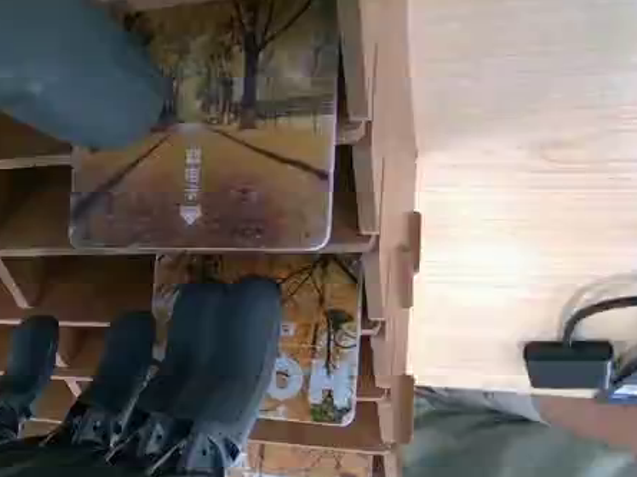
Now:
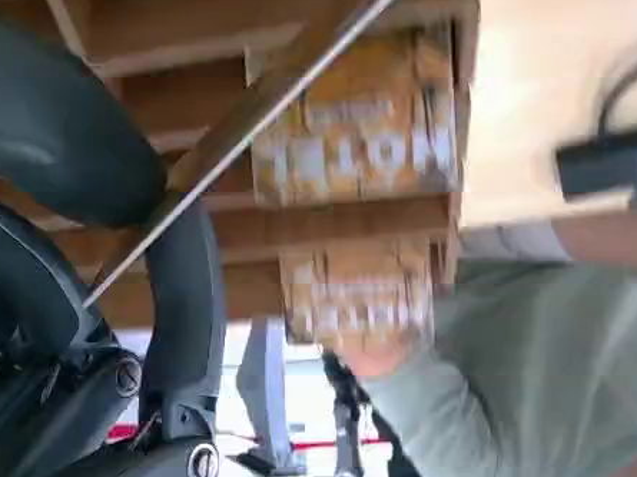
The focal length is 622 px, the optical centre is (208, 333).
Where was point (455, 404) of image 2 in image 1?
out of view
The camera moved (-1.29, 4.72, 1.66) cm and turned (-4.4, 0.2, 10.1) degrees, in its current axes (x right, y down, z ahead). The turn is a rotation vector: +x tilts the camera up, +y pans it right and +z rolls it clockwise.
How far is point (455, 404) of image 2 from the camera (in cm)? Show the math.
Same point in image 1: out of view, so can't triangulate
Depth ≈ 52.4 cm
